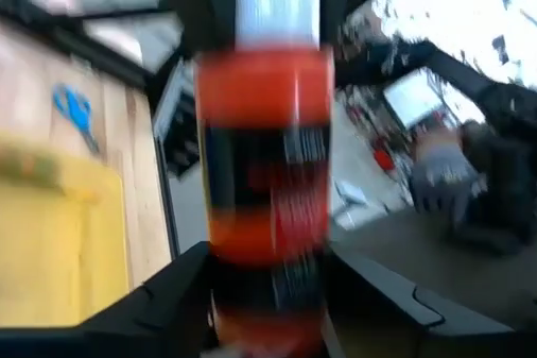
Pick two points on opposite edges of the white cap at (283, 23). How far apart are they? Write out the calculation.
Actual size ≈ 1.9 cm
Edges: (236, 23), (318, 23)
Size in the image = 318 − 236 = 82 px
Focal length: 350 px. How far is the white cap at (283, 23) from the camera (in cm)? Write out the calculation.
Depth = focal length × actual size / size in the image = 350 × 1.9 / 82 = 8.1 cm
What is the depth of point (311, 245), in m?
0.084
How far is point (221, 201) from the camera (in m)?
0.083
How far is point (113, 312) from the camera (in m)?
0.062
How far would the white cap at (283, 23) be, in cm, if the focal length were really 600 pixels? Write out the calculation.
Depth = focal length × actual size / size in the image = 600 × 1.9 / 82 = 13.9 cm
